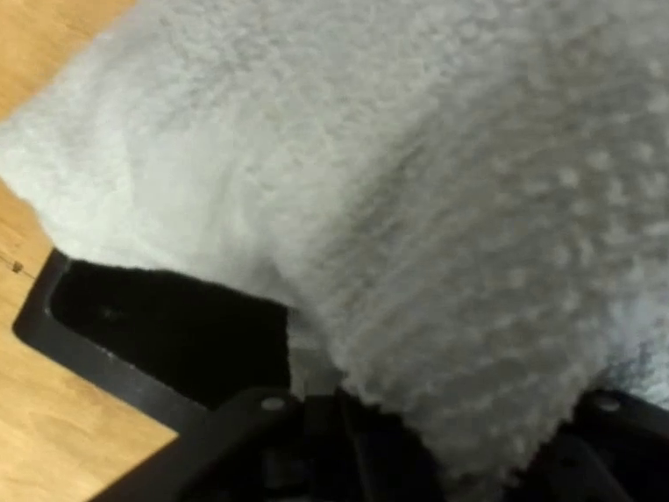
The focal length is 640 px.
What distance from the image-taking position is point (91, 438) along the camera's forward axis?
312mm

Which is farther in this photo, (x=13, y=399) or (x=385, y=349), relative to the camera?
(x=13, y=399)

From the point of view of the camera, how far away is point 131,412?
0.307m

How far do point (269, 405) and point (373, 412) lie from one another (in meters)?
0.020

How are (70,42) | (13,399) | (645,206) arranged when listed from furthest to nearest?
(13,399)
(70,42)
(645,206)

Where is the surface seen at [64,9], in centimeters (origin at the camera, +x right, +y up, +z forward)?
(-10.8, 9.7, 25.2)

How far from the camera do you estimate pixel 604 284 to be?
101 mm

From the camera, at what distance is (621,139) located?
10.2 centimetres

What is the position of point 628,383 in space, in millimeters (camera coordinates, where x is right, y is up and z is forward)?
(55, -25, 127)

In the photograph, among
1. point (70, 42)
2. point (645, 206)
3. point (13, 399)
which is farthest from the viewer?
point (13, 399)

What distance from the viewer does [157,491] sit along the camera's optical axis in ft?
0.307

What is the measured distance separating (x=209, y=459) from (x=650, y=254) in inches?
2.95

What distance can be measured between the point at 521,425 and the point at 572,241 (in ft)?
0.097

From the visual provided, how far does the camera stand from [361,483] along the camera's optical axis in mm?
93

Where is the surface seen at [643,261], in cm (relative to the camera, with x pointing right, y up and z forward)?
(4.6, -0.2, 10.1)

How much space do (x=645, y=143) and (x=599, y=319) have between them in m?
0.027

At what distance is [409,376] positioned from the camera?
10.7 centimetres

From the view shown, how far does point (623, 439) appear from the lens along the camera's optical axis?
0.383 feet

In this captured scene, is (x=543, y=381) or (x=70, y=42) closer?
(x=543, y=381)

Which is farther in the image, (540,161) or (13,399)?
(13,399)

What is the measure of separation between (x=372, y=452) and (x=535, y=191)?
0.048 m

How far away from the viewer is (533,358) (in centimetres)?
10.2

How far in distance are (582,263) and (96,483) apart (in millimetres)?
296
